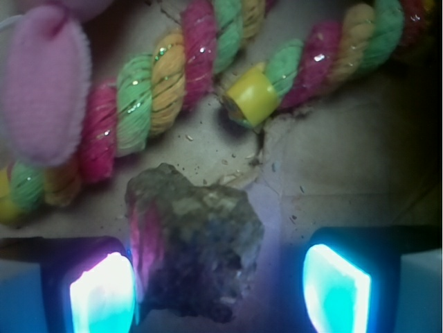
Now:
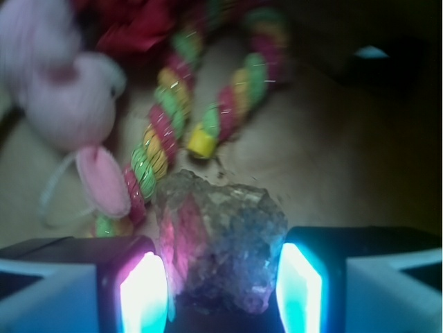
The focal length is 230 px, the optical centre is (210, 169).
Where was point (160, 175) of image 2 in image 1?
[162, 119]
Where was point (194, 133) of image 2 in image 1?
[248, 75]
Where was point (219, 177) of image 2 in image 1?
[251, 164]
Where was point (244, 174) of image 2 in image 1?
[291, 177]
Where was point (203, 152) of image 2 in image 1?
[248, 113]
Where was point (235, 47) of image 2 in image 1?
out of view
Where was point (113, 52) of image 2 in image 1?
out of view
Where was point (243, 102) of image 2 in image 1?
[353, 56]
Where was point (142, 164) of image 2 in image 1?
[136, 83]
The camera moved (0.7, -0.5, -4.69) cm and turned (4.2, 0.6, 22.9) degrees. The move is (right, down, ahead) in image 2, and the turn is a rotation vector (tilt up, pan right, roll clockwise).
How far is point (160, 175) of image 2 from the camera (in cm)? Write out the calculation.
Match in image 1: (162, 119)
Lens distortion: small
Without the rotation = (162, 119) rotated by (-4.2, -0.6, -22.9) degrees = (148, 159)
Disparity in y = 159 − 175 = -16 px
Pixels from centre = 159 − 169 = -10 px
Depth = (focal length × move down − pixels from centre × move ahead) / disparity = (230 × (-0.5) − (-10) × (-4.69)) / (-16) = (-115 − 46.9) / (-16) = -161.9 / (-16) = 10.1 cm
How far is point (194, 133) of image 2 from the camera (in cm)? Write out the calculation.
Match in image 1: (248, 75)
Lens distortion: small
Without the rotation = (248, 75) rotated by (-4.2, -0.6, -22.9) degrees = (209, 87)
Disparity in y = 87 − 133 = -46 px
Pixels from centre = 87 − 169 = -82 px
Depth = (focal length × move down − pixels from centre × move ahead) / disparity = (230 × (-0.5) − (-82) × (-4.69)) / (-46) = (-115 − 384.58) / (-46) = -499.58 / (-46) = 10.9 cm
